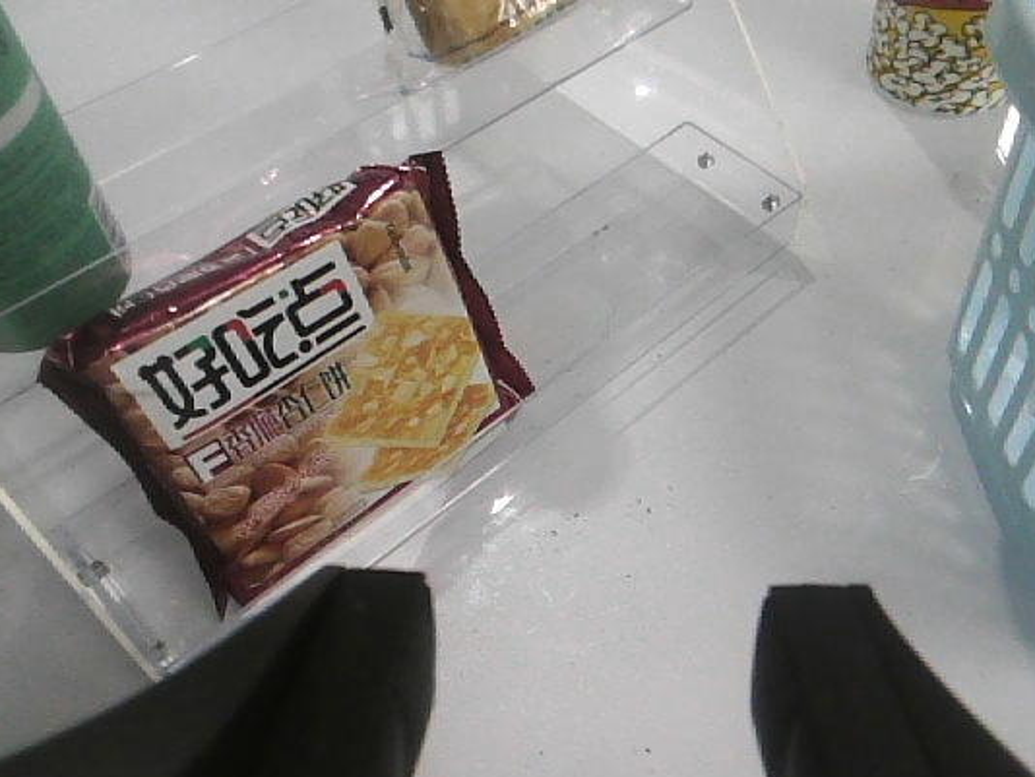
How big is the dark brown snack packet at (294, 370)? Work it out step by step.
Physical size: about 13.4 cm
Edges: (140, 480), (460, 253)
Size in pixels = sqrt((460 - 140)^2 + (480 - 253)^2) = 392 px
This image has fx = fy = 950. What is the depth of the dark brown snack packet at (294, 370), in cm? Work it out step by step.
Depth = focal length * physical size / size in pixels = 950 * 13.4 / 392 = 32.5 cm
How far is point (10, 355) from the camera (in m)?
0.31
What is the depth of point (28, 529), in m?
0.29
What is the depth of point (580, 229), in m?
0.50
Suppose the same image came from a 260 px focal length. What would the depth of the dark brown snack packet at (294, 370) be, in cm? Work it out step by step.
Depth = focal length * physical size / size in pixels = 260 * 13.4 / 392 = 8.9 cm
